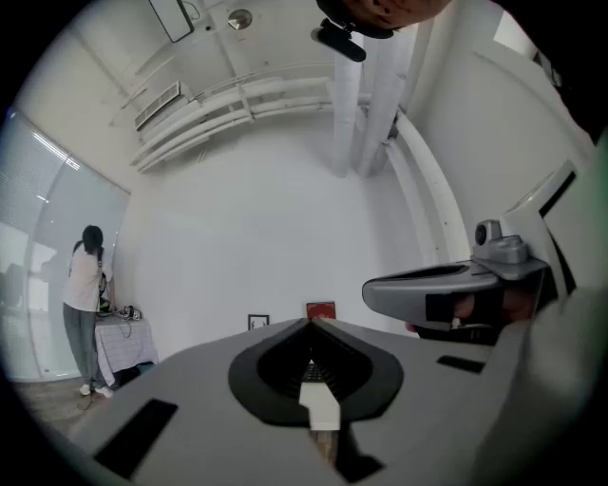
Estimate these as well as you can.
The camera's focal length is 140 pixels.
How far is point 218,229 from me, looking through this camera, in cm? Answer in JSON.
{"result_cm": 112.4}
Point 219,272 and point 236,156: which of them is farther from the lens? Answer in JSON.
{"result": "point 236,156"}
Which of point 178,225 or point 278,234 is the shorter distance from the camera? Answer in JSON.
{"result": "point 278,234"}
What's the straight distance from point 219,272 over to point 278,234, in cm? Answer in JSON.
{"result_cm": 55.7}
Find the distance between point 383,249 and point 236,156. Give it in cm. Answer in JSON.
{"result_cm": 170.8}
